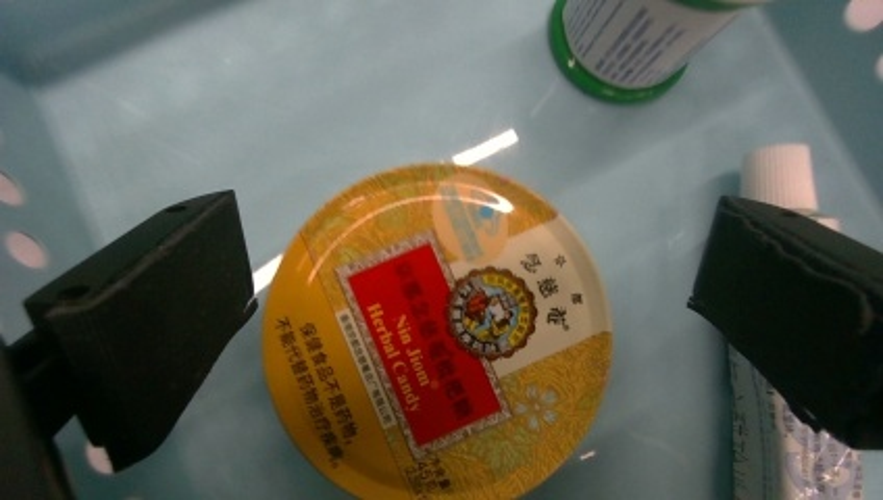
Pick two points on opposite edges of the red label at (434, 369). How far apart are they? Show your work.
Actual size ~ 3.6 cm
Opposite edges: (387, 262), (460, 428)
Size in the image = sqrt((460 - 387)**2 + (428 - 262)**2) = 181 px
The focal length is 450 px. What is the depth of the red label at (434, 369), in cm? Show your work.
Depth = focal length * actual size / size in the image = 450 * 3.6 / 181 = 9.0 cm
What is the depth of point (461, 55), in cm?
12.1
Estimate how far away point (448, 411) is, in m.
0.089
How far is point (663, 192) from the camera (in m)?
0.119
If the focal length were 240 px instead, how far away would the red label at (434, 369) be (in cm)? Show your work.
Depth = focal length * actual size / size in the image = 240 * 3.6 / 181 = 4.8 cm
